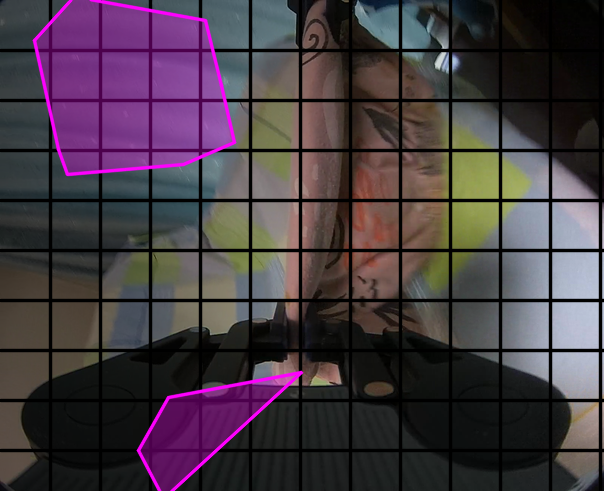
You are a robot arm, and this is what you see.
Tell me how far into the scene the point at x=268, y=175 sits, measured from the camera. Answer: 583 mm.
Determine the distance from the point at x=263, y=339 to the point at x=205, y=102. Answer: 688 mm.
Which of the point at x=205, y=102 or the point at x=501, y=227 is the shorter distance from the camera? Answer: The point at x=501, y=227.
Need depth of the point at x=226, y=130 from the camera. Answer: 687 mm.
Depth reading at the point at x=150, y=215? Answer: 767 mm.
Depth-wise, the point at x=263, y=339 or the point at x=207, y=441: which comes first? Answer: The point at x=207, y=441.
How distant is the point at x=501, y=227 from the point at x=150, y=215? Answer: 839 mm.
